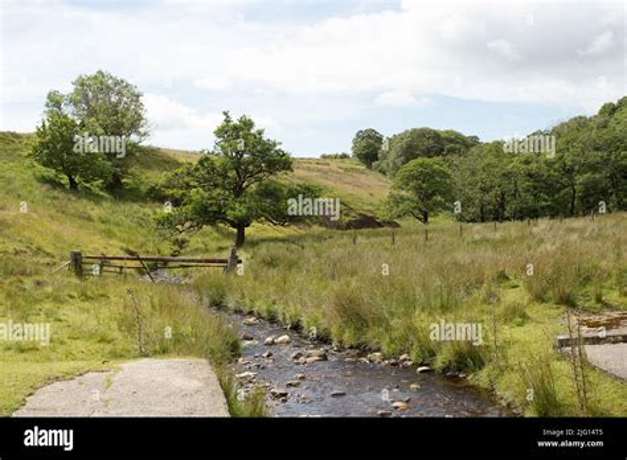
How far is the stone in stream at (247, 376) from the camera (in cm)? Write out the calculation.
Opposite edges: (235, 375), (256, 375)
Actual size: about 35.9 cm
Size in pixels = 256 - 235 = 21 px
Focal length: about 600 px
Depth = focal length * actual size / size in pixels = 600 * 35.9 / 21 = 1025.7 cm
